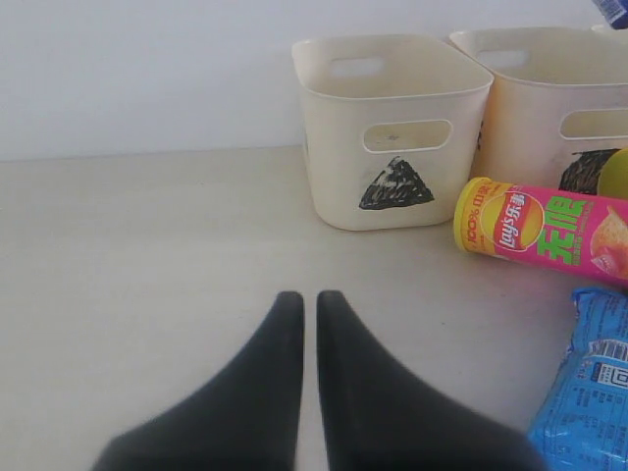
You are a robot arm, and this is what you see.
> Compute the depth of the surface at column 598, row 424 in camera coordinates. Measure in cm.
The scene depth at the surface at column 598, row 424 is 23.8 cm.
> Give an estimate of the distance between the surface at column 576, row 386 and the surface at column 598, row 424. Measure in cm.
The real-world distance between the surface at column 576, row 386 and the surface at column 598, row 424 is approximately 2.5 cm.
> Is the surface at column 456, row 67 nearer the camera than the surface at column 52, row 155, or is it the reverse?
Out of the surface at column 456, row 67 and the surface at column 52, row 155, closest to the camera is the surface at column 456, row 67.
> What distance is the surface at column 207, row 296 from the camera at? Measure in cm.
The surface at column 207, row 296 has a depth from the camera of 41.3 cm.
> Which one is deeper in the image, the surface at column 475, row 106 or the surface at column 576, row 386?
Looking at the surface at column 576, row 386 and the surface at column 475, row 106, the one further back is the surface at column 475, row 106.
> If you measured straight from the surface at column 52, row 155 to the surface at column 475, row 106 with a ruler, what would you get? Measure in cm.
Taking depth into account, the surface at column 52, row 155 and the surface at column 475, row 106 are 56.1 cm apart.
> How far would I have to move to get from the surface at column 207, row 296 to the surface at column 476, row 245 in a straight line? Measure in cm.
The vector from the surface at column 207, row 296 to the surface at column 476, row 245 has a length of 22.8 cm.
